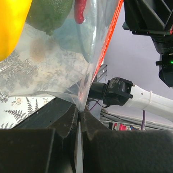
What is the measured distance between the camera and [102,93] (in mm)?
480

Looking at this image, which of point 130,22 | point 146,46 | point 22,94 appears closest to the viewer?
point 130,22

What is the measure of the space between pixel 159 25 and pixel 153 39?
0.092 meters

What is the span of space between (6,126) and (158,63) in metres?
0.309

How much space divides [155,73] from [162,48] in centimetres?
46.1

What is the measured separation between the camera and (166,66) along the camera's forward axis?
0.290 meters

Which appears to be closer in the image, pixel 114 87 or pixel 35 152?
pixel 35 152

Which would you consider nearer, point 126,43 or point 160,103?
point 160,103

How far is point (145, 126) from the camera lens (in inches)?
30.23

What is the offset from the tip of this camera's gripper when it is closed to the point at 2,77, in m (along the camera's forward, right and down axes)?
(0.034, -0.104, -0.032)

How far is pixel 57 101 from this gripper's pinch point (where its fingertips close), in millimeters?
194

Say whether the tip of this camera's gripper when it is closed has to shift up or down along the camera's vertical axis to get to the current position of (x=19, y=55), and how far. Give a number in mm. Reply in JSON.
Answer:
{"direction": "up", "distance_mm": 64}

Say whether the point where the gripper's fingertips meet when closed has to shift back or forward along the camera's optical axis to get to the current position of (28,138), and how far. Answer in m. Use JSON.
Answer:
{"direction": "back", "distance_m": 0.119}

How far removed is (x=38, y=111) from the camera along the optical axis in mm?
269

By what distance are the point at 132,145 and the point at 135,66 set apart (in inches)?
28.87

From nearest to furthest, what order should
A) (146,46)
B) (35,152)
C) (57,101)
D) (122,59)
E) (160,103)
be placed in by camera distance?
(35,152) < (57,101) < (160,103) < (146,46) < (122,59)

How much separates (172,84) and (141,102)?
5.45 inches

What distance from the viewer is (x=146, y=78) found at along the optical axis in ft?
2.363

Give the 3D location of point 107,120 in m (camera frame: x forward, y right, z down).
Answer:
(0.830, 0.121, 0.197)

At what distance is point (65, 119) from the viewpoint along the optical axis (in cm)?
9.2

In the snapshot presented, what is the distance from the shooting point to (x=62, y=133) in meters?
0.067

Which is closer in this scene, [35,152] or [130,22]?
[35,152]

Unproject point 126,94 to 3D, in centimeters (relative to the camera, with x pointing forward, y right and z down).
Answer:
(43.9, 12.3, 2.5)

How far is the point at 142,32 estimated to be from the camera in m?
0.208

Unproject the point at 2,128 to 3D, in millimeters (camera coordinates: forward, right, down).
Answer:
(194, -120, 59)

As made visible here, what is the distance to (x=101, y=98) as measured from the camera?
1.597 ft

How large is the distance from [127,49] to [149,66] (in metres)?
0.135
